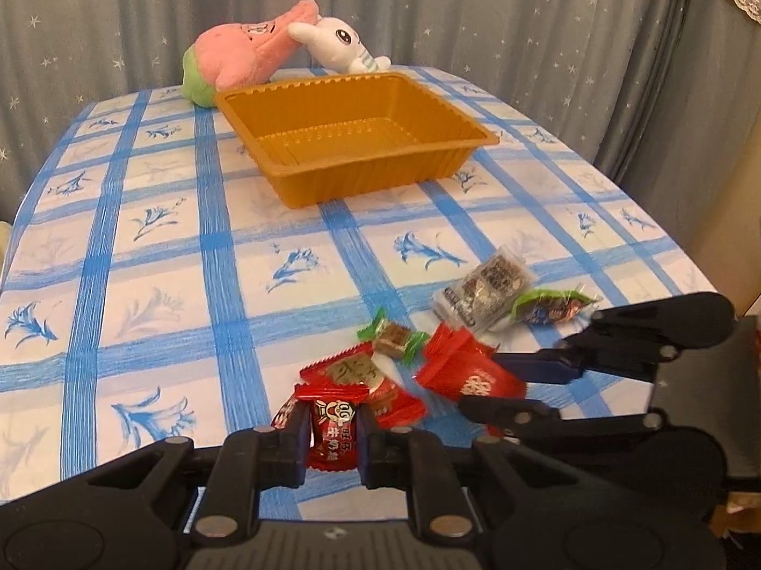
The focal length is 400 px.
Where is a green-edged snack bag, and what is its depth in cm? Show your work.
Position in the image: (391, 339)
Opposite edges: (370, 323), (418, 352)
Size in pixels = √((418 - 370)² + (352 - 323)²) = 56 px
True size ≈ 3.8 cm
Distance = focal length × true size / size in pixels = 400 × 3.8 / 56 = 27.1 cm
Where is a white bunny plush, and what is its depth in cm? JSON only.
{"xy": [334, 43], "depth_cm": 49.9}
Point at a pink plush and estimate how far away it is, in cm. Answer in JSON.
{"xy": [236, 56], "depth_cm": 47.9}
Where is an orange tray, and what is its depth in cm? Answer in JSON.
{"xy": [325, 138], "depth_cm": 47.5}
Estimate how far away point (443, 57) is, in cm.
84.0
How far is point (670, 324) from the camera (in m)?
0.144
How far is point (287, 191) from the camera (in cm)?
35.6
